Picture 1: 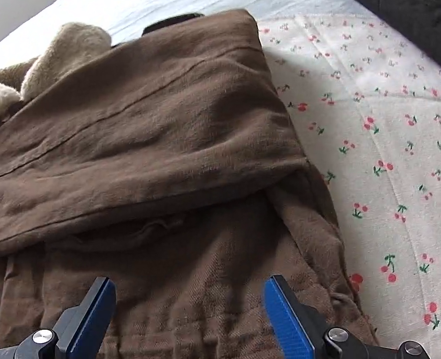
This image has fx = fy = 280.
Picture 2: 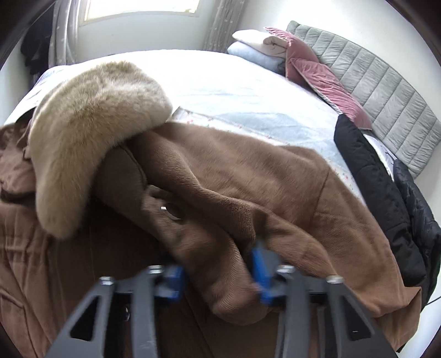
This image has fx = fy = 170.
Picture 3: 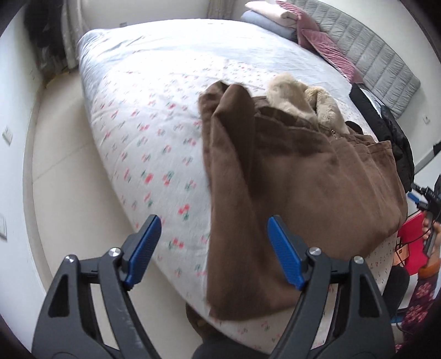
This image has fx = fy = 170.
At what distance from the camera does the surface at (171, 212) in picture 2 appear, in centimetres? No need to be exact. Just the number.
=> 11
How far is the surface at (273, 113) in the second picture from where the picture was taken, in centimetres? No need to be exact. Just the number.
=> 40
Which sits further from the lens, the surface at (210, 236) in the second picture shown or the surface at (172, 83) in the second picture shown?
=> surface at (172, 83) in the second picture shown
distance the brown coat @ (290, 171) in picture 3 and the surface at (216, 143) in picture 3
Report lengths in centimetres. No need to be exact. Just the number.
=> 11
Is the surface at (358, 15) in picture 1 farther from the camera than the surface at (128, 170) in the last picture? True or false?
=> true
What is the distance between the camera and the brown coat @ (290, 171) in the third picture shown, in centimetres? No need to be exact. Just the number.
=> 21
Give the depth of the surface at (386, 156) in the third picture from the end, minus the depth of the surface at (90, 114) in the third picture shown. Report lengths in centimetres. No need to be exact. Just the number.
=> -9
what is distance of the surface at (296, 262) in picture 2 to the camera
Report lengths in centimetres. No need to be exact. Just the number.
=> 10
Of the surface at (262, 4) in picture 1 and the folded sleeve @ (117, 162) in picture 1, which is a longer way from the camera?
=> surface at (262, 4) in picture 1
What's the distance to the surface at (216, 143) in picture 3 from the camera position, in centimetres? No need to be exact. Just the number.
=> 18
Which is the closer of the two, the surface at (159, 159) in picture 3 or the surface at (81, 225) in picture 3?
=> surface at (159, 159) in picture 3
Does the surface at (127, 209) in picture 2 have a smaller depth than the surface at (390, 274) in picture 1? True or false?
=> true
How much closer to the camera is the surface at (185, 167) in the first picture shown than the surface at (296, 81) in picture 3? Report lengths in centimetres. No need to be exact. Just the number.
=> 16
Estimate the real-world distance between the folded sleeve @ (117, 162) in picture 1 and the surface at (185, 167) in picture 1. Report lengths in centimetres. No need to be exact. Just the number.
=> 6
